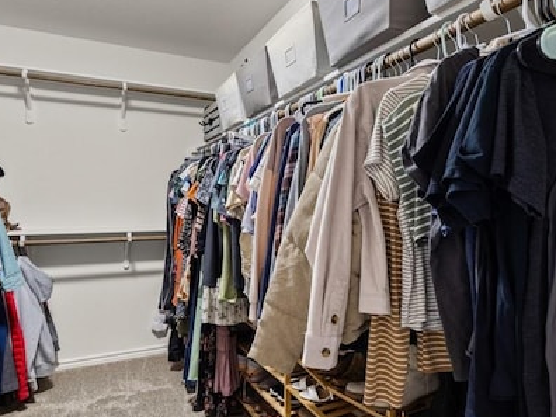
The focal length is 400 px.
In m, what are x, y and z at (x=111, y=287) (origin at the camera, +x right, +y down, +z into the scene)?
(-1.27, 0.61, 3.18)

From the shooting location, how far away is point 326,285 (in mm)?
897

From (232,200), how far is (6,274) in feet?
4.87

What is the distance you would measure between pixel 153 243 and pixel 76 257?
56 cm

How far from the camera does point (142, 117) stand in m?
3.27

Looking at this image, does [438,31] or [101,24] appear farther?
[101,24]

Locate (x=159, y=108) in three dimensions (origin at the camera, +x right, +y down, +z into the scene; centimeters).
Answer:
(-95, -81, 332)

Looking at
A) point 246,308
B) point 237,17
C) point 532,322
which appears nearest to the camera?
point 532,322

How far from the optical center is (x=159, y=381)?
2.74 meters

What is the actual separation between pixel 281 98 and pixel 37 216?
81.2 inches

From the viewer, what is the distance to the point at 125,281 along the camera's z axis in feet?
10.6

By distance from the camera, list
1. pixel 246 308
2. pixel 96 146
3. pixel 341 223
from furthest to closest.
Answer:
pixel 96 146, pixel 246 308, pixel 341 223

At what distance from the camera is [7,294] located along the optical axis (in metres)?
2.41

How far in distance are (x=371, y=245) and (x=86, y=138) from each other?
283 centimetres

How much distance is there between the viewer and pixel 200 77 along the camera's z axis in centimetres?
345

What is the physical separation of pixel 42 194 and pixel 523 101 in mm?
3145

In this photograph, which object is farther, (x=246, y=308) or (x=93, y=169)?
(x=93, y=169)

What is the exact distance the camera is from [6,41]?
286 cm

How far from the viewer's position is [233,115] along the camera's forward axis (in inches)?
102

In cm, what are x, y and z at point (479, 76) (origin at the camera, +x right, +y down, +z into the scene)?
(33, -22, 65)

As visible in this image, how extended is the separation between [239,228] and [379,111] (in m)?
0.95

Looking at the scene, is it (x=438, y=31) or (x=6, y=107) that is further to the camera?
(x=6, y=107)

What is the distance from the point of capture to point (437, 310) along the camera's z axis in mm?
777
